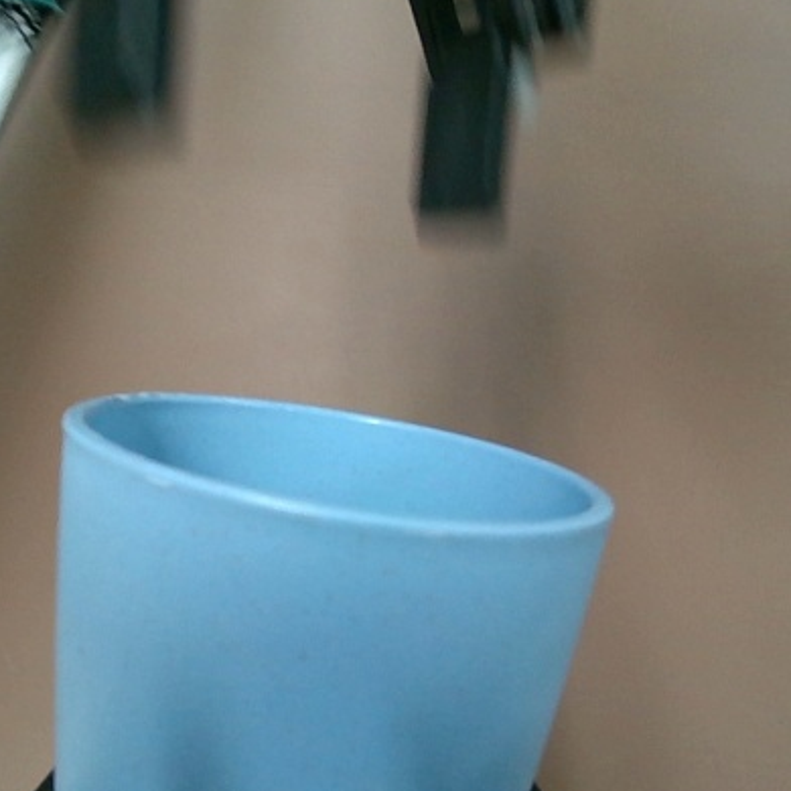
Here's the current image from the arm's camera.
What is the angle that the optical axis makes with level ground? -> Around 53°.
